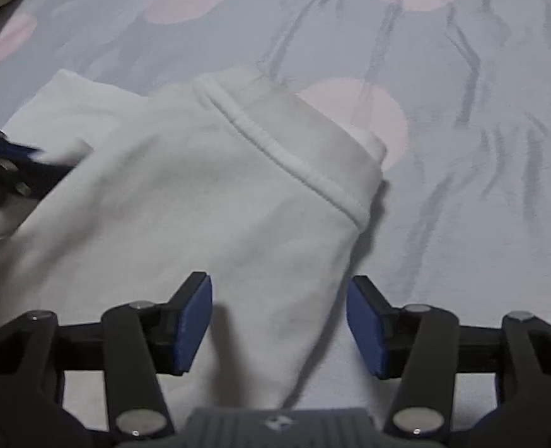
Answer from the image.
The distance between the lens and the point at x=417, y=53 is 26.7 centimetres.
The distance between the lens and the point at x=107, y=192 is 19.2 centimetres.
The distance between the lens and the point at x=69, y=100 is 27.8 centimetres.
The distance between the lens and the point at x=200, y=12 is 31.8 centimetres.
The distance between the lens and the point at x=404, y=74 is 26.1 centimetres.
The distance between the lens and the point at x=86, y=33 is 33.2 centimetres.
